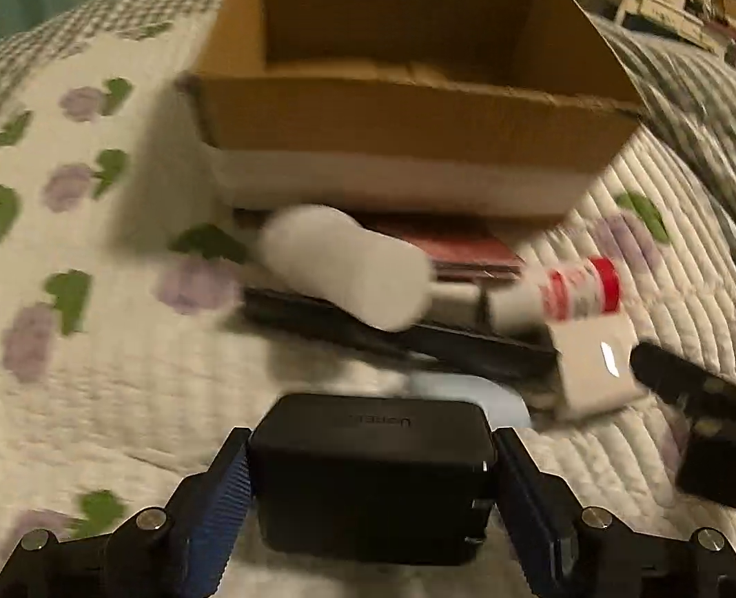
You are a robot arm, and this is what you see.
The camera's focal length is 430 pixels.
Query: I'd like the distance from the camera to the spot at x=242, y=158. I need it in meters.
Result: Estimated at 0.193 meters.
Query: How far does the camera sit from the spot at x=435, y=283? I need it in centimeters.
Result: Close to 21.7 centimeters.
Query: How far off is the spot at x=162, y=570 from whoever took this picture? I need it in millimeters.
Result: Somewhere near 59 millimeters.
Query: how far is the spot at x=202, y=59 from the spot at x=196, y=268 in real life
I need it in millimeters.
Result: Approximately 112 millimeters.
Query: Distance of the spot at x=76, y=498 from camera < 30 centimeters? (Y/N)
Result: Y
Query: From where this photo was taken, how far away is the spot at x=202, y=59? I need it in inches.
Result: Depth: 6.2 inches.
